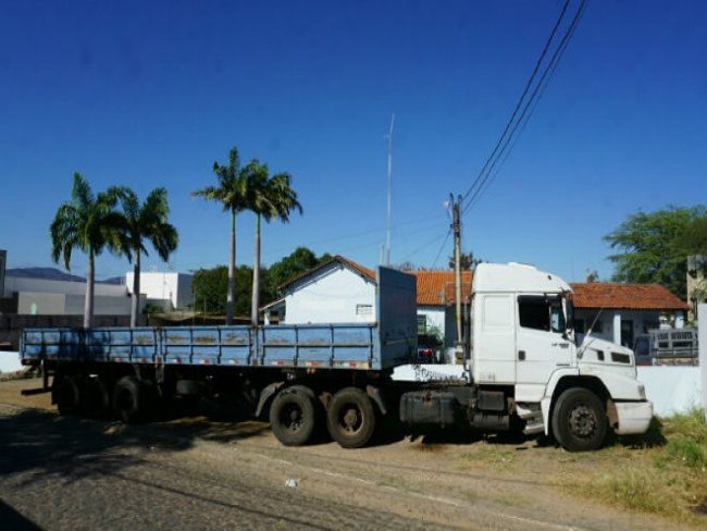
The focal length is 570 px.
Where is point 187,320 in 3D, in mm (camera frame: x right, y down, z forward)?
(-13405, 4439, 46250)

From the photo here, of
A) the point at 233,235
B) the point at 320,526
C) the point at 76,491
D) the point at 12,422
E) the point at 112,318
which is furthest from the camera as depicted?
the point at 112,318

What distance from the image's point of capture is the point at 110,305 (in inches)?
2276

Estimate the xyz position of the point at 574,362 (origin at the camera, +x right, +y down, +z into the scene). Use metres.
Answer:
(3.70, 1.63, 9.58)

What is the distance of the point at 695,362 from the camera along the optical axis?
1538 centimetres

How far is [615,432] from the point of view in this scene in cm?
964

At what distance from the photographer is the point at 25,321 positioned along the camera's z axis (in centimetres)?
3181

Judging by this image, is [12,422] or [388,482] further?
[12,422]

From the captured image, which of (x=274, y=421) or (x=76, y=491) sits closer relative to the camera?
(x=76, y=491)

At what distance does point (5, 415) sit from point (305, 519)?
434 inches

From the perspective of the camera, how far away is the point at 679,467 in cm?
838

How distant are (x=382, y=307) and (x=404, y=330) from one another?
1.61 metres

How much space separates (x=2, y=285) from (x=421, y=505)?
126 ft

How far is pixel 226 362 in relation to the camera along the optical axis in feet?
37.4

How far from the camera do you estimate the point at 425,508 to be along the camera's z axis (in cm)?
683

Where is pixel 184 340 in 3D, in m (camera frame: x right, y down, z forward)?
(-3.58, 1.58, 12.12)

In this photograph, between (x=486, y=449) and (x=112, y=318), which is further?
(x=112, y=318)

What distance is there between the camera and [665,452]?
30.0 feet

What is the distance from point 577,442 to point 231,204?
956 inches

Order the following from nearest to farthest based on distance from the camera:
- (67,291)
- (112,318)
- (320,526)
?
(320,526) → (112,318) → (67,291)

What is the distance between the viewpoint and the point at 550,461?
9039mm

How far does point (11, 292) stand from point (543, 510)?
60.1 meters

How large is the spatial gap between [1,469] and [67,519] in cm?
303
